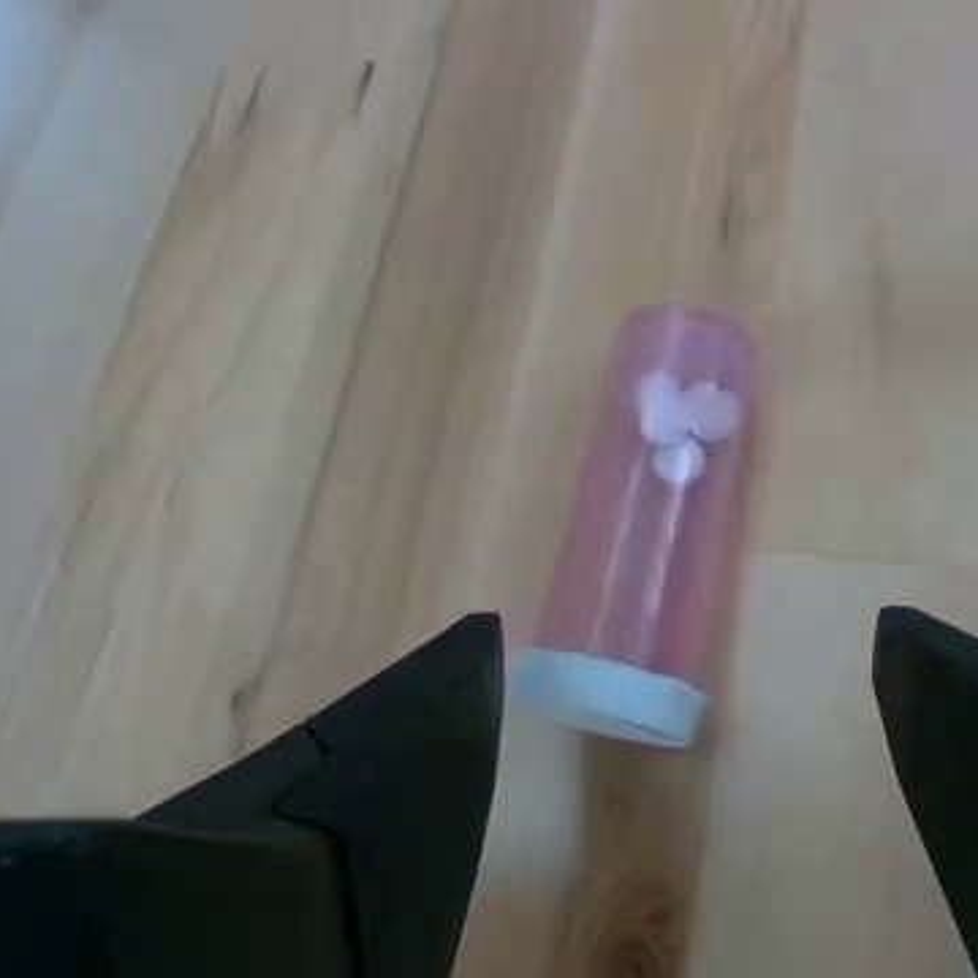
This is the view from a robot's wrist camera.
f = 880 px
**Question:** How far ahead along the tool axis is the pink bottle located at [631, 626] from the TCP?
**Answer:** 0.024 meters

